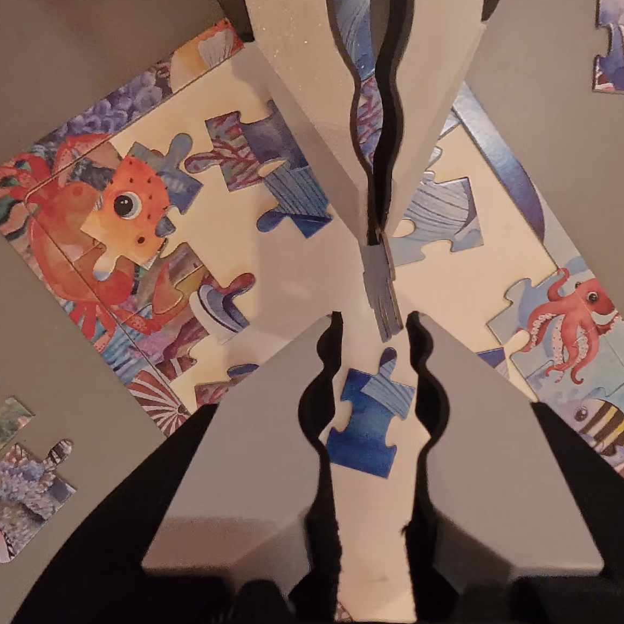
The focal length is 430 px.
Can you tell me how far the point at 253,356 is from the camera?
0.21m

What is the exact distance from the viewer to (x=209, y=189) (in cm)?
22.0

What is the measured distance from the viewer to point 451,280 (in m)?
0.21

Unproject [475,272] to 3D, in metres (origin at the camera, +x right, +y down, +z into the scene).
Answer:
(0.083, -0.018, 0.209)

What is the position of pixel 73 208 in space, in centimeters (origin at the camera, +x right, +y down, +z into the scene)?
(-10.4, -4.4, 22.2)

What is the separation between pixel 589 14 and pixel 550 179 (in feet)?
0.27

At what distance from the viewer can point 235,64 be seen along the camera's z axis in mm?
223

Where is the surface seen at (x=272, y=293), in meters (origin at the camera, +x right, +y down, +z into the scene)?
(-0.016, -0.007, 0.215)

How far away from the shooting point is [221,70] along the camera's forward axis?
22.3cm

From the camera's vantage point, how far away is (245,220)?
21.8 cm

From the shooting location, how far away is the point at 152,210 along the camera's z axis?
219 mm

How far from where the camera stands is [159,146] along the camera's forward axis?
222mm

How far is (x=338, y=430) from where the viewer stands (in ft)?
0.68
